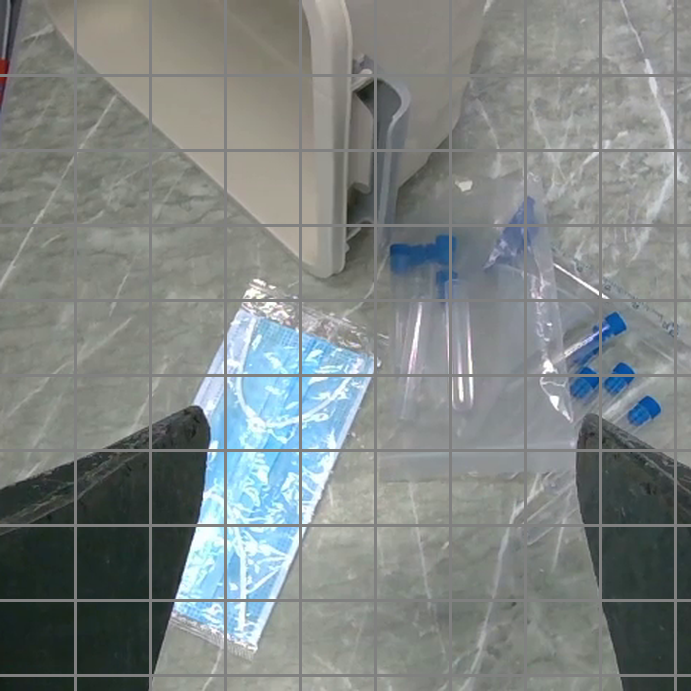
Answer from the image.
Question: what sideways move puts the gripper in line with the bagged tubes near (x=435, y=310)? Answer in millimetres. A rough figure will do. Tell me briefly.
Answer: Best guess: 16 mm to the right.

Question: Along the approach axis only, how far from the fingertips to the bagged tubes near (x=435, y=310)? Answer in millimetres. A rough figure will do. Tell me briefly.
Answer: Still 187 mm.

